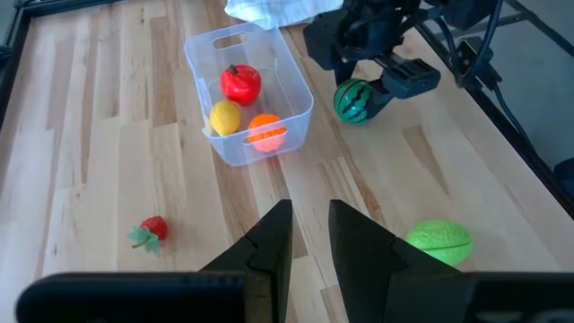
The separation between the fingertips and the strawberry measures 286 mm.
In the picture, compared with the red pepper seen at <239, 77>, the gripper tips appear lower.
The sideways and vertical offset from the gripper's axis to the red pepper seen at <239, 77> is 81 mm left and 31 mm up.
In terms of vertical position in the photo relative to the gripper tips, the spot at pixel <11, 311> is further down.
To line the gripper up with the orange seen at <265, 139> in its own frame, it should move 40 mm left and 37 mm down.
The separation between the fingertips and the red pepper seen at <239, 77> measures 341 mm.
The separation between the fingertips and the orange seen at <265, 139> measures 255 mm.
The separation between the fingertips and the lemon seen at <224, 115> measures 307 mm.
